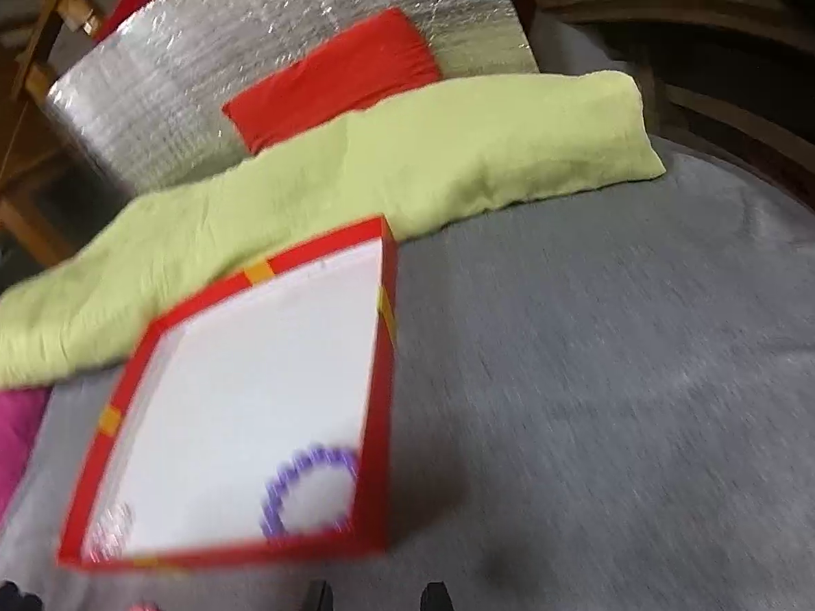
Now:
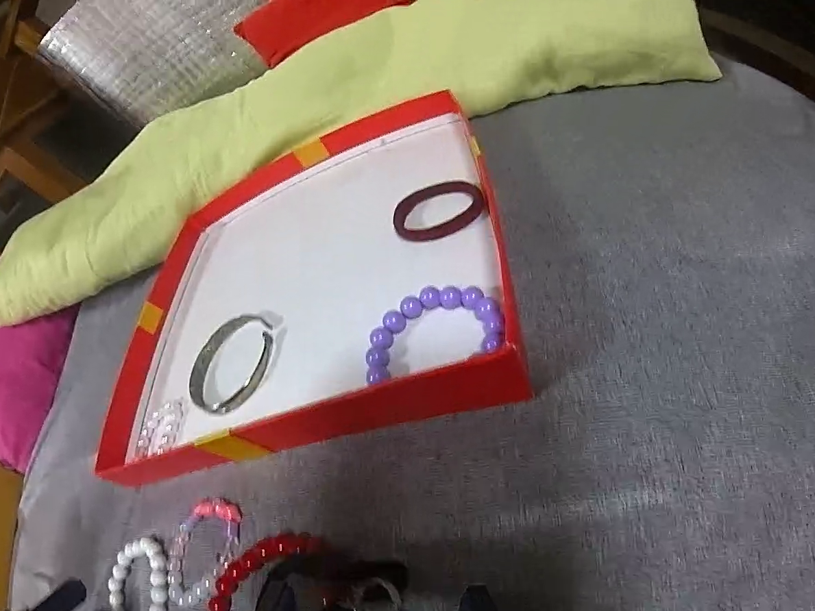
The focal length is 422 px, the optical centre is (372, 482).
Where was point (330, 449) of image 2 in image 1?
[233, 579]
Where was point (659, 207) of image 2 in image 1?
[550, 351]
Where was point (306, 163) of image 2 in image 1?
[254, 281]
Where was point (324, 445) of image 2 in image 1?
[229, 575]
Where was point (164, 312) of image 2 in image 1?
[122, 417]
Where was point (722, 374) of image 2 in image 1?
[567, 533]
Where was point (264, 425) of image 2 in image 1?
[183, 557]
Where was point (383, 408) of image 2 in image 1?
[268, 556]
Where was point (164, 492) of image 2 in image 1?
[112, 588]
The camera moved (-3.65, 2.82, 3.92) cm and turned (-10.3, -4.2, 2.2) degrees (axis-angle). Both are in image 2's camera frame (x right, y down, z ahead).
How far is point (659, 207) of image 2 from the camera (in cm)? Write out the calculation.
Same point in image 1: (550, 351)
Lens distortion: too large to triangulate
Depth: about 13.6 cm
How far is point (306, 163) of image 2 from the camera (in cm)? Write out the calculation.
Same point in image 1: (254, 281)
Lens distortion: too large to triangulate
Depth: about 27.4 cm
